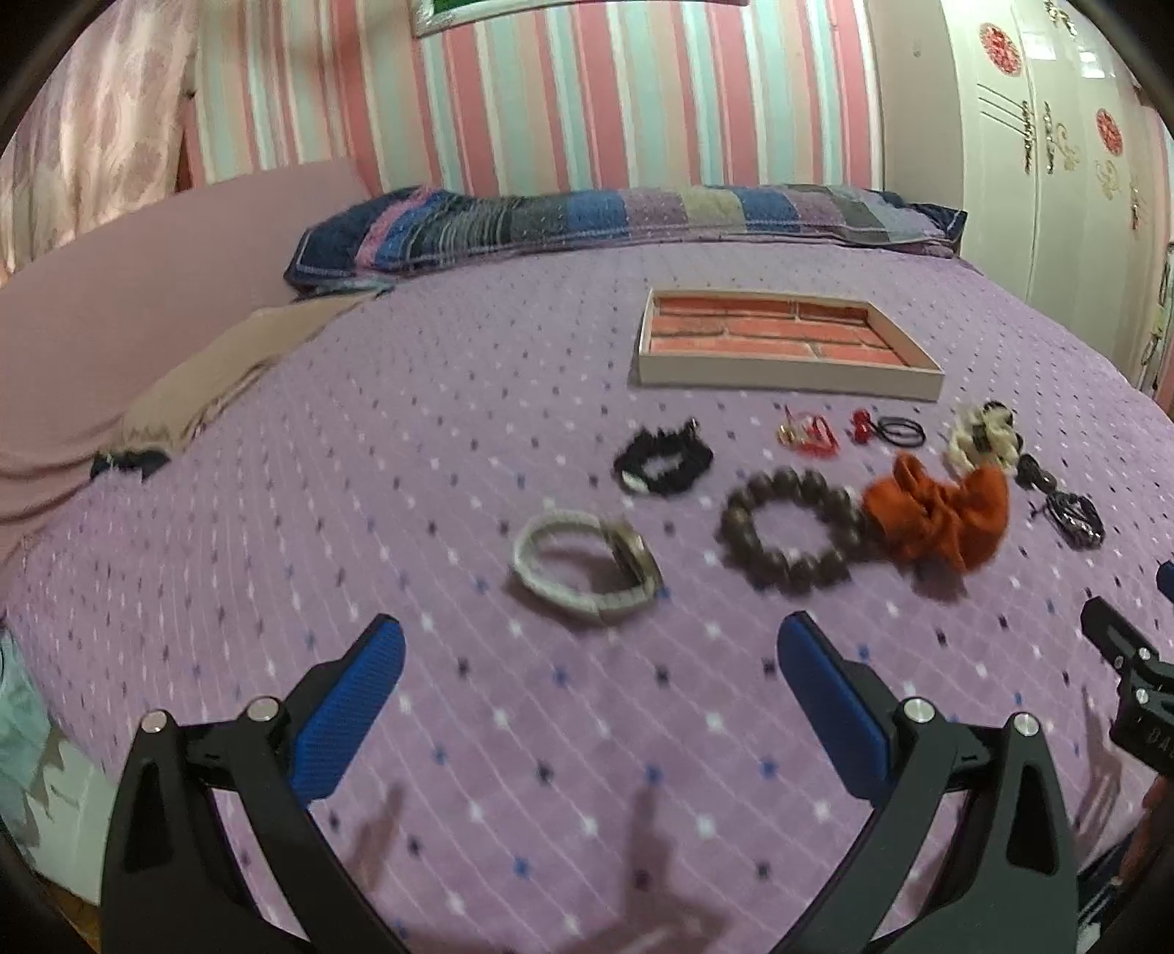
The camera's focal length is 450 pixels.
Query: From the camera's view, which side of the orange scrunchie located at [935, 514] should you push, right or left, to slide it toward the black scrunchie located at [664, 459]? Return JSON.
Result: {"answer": "right"}
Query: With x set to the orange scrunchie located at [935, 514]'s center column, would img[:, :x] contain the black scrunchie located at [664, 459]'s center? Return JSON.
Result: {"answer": "yes"}
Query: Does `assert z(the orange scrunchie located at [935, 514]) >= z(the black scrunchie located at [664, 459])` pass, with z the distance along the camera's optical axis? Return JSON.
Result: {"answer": "no"}
